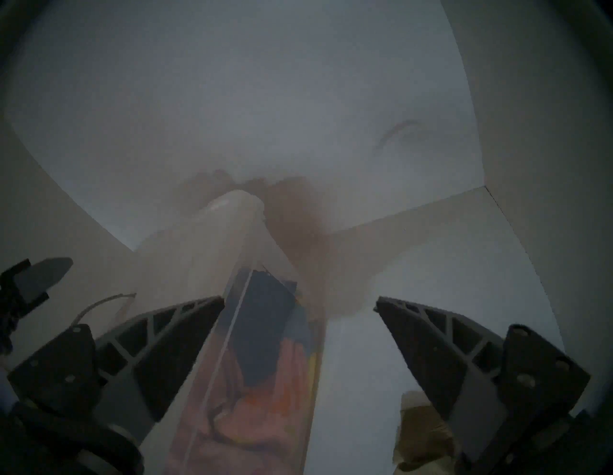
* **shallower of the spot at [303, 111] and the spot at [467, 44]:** The spot at [467, 44].
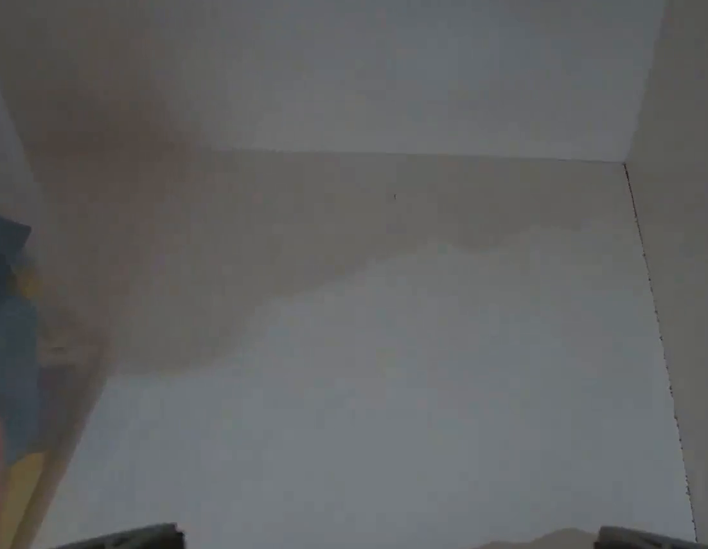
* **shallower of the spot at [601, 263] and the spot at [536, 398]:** The spot at [536, 398].
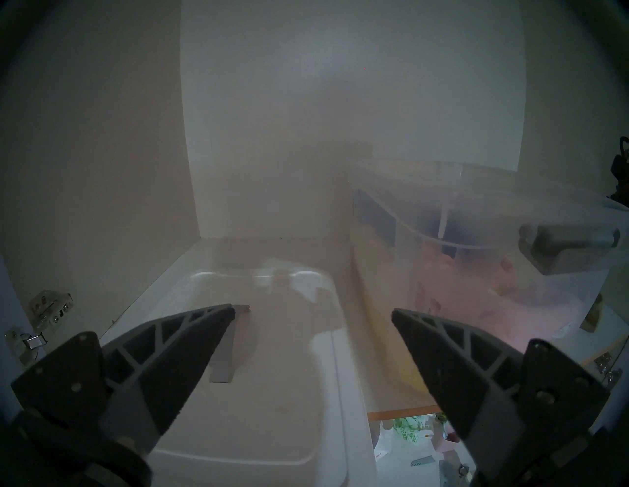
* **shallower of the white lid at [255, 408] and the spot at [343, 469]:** The spot at [343, 469].
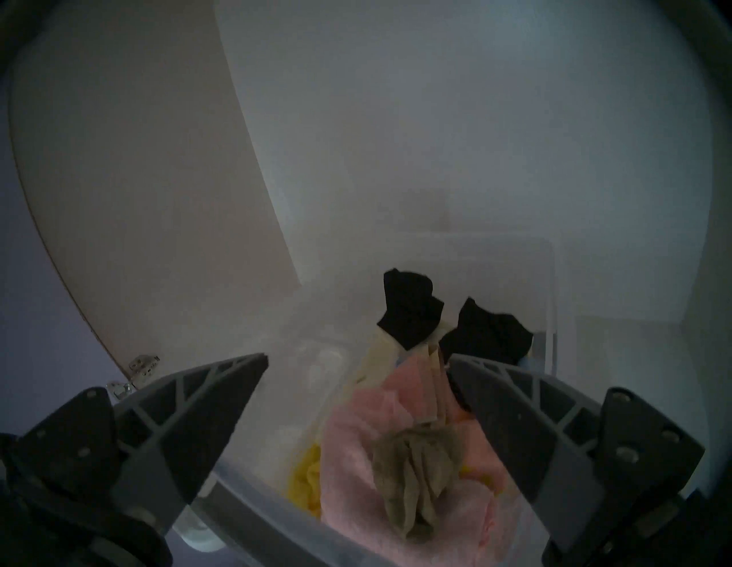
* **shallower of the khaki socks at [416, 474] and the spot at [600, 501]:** The spot at [600, 501].
